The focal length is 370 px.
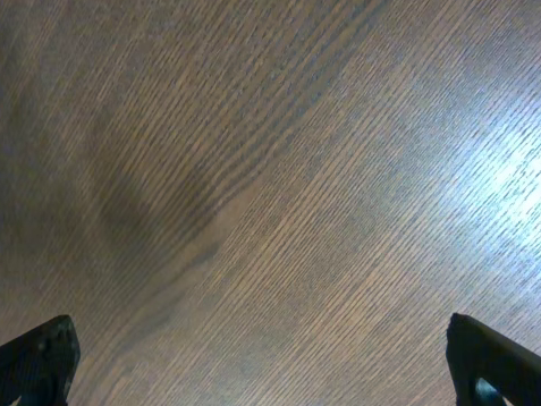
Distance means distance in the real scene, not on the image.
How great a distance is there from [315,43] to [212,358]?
185 mm

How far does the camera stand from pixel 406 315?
0.686 ft

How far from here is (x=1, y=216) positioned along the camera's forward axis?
207 millimetres

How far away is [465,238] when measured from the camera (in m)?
0.199

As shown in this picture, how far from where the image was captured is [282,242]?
0.203m

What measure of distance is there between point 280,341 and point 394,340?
6.5 cm

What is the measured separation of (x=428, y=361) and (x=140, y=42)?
23.5cm

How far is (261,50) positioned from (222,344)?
165 mm

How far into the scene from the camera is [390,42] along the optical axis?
0.179m

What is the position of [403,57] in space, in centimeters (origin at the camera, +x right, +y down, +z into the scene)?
(6.4, -7.1, 18.0)

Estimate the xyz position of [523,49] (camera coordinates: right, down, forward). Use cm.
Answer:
(12.0, -7.3, 17.8)

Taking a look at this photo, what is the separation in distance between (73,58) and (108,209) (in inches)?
3.22

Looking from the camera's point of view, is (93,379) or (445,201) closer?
(445,201)

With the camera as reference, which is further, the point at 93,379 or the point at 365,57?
the point at 93,379

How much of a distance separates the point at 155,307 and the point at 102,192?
74 millimetres

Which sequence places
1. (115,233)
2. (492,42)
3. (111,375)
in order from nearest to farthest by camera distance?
(492,42), (115,233), (111,375)

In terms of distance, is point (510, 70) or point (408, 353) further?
point (408, 353)

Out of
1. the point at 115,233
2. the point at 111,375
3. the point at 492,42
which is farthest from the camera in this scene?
the point at 111,375

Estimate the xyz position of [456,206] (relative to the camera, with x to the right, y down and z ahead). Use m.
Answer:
(0.097, 0.002, 0.195)

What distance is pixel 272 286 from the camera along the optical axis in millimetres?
208

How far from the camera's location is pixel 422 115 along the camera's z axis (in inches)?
7.32

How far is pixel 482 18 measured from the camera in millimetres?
175

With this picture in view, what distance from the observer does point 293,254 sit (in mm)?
204
